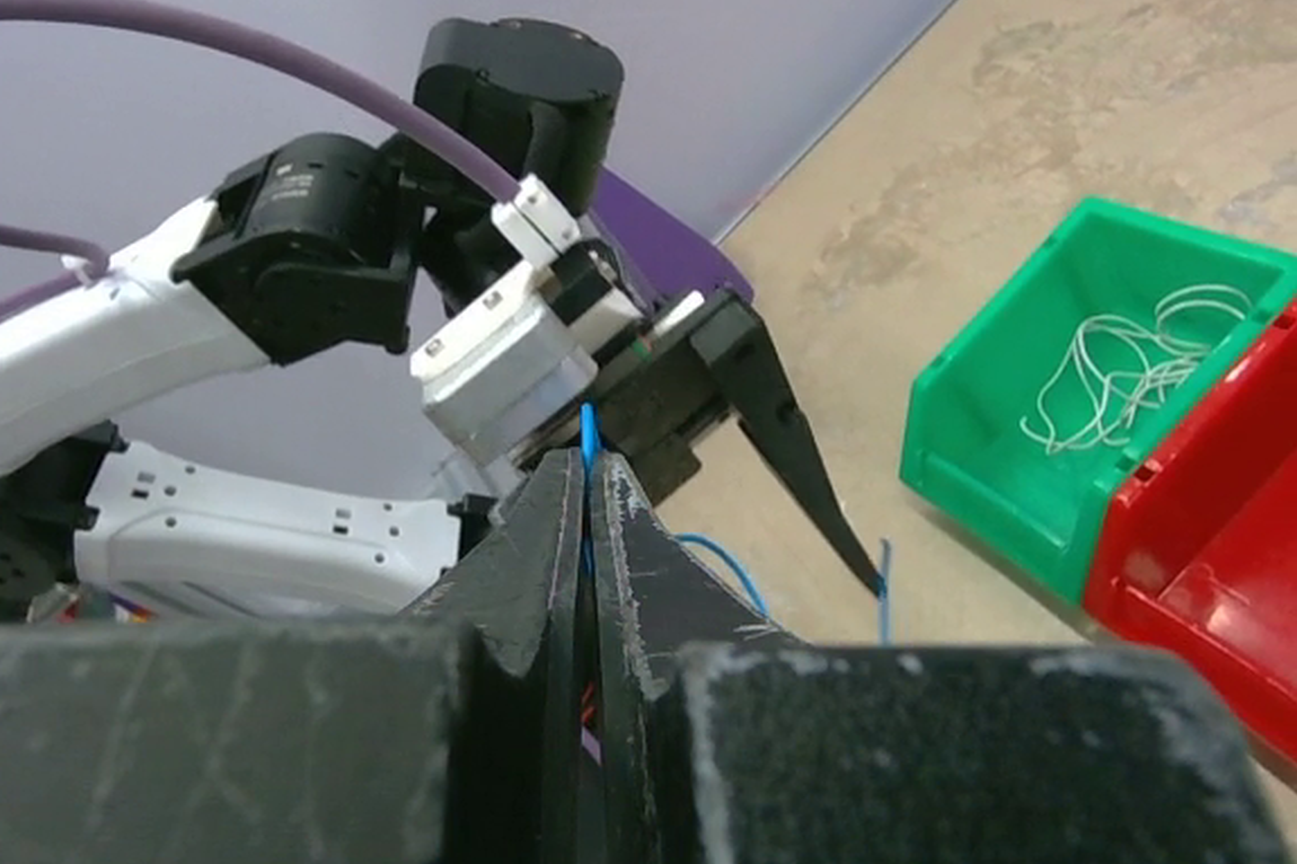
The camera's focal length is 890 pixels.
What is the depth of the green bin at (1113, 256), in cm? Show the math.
Physical size ≈ 18.3 cm
Edges: (968, 531), (1185, 226)
Apparent size = √((1185 - 968)² + (531 - 226)²) = 374 px
Distance from the camera = focal length × physical size / apparent size = 890 × 18.3 / 374 = 43.5 cm
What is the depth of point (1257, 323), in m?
0.38
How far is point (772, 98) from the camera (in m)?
0.82
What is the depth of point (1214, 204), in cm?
51.5
